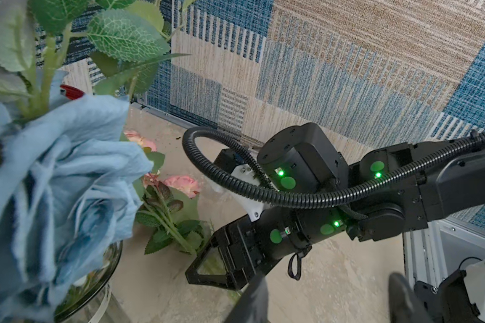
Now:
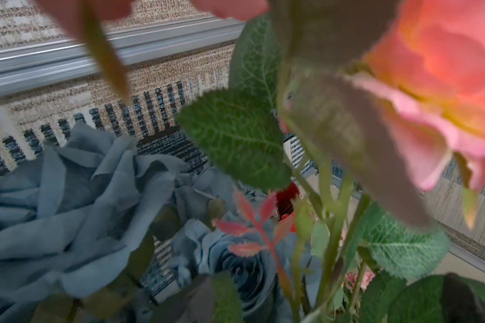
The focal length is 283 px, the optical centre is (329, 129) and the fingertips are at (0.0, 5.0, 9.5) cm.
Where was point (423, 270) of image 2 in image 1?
[142, 57]
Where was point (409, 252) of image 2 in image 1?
[128, 43]
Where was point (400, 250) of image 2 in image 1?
[122, 41]
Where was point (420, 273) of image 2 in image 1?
[140, 59]
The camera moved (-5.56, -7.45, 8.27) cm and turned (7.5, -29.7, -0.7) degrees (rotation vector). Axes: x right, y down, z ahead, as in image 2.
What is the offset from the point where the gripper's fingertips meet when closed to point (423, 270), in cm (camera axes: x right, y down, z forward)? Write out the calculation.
In image 1: (142, 57)
Lens distortion: small, but non-square pixels can throw off triangulation
Depth by eye ~ 12.7 cm
Right of the camera ~ 4.2 cm
Down from the camera ~ 6.0 cm
Offset = (right, down, depth) - fingertips = (4.2, 6.0, 12.7) - (0.0, 5.0, 9.5) = (4.2, 1.0, 3.2) cm
Would closing now pinch that exact spot? no
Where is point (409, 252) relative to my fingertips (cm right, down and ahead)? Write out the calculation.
In image 1: (128, 43)
Lens distortion: small, but non-square pixels can throw off triangulation
Depth by eye ~ 12.7 cm
Right of the camera ~ 3.6 cm
Down from the camera ~ 5.2 cm
Offset = (right, down, depth) - fingertips = (3.6, 5.2, 12.7) - (0.0, 5.0, 9.5) = (3.6, 0.2, 3.2) cm
Would closing now pinch that exact spot? no
